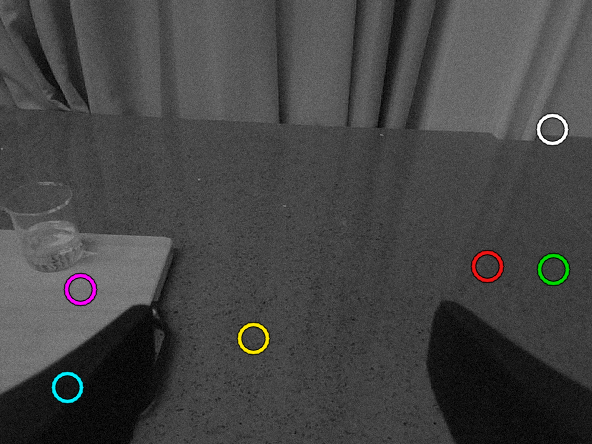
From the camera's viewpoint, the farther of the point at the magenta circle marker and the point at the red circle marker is the point at the red circle marker.
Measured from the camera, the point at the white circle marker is 75.7 cm away.
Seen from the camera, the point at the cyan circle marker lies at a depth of 7.6 cm.
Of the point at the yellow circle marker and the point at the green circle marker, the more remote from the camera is the point at the green circle marker.
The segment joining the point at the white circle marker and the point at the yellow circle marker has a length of 64.9 cm.
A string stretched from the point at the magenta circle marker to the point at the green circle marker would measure 44.1 cm.
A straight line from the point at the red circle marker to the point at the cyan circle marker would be 44.3 cm long.
